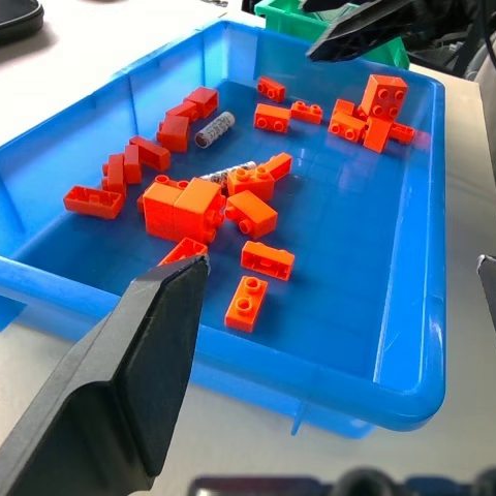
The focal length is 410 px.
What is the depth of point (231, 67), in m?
0.43
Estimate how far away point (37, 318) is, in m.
0.19
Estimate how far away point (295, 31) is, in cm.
42.2
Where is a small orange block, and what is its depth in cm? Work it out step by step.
Location: (241, 317)
Edge pixels: (232, 298), (259, 308)
Size in the image = √((259 − 232)² + (308 − 298)²) = 29 px
True size ≈ 1.5 cm
Depth = focal length × true size / size in the image = 410 × 1.5 / 29 = 21.2 cm
